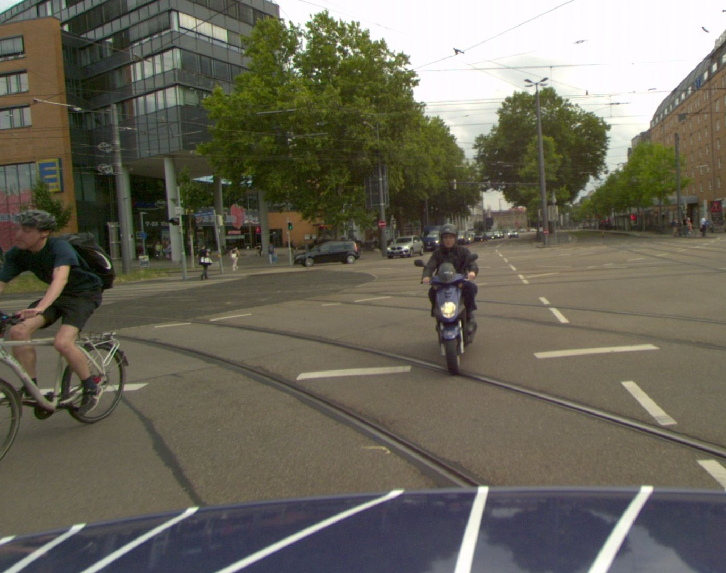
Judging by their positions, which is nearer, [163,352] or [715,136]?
[163,352]

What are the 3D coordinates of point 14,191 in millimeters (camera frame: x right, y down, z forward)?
(-31901, -9395, 55396)

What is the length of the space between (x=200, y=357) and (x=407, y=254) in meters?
28.5

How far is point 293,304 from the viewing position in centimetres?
1408

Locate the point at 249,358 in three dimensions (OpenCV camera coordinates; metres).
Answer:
(-1.58, 1.06, 8.09)

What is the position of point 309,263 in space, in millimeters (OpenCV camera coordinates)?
(-3002, -1490, 32528)

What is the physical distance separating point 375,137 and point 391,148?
358cm

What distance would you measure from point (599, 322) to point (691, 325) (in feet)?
5.15

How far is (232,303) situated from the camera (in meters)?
15.8

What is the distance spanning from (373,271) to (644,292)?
1449cm

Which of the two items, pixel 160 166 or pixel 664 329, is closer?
pixel 664 329

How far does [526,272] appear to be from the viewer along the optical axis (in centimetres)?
1827

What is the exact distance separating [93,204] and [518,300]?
178ft

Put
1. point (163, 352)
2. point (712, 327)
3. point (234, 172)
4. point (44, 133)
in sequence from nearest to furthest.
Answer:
1. point (712, 327)
2. point (163, 352)
3. point (234, 172)
4. point (44, 133)

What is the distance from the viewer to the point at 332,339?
876 centimetres

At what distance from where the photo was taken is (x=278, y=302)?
14942 mm

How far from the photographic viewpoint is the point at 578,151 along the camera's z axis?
59336mm

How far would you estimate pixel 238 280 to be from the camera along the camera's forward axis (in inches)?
982

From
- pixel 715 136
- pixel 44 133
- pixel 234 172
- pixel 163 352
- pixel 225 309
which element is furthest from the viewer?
pixel 715 136

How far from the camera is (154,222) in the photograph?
5803 cm

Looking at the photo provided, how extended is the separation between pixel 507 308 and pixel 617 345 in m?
4.14

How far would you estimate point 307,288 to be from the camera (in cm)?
1837

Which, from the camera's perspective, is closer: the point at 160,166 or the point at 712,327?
the point at 712,327
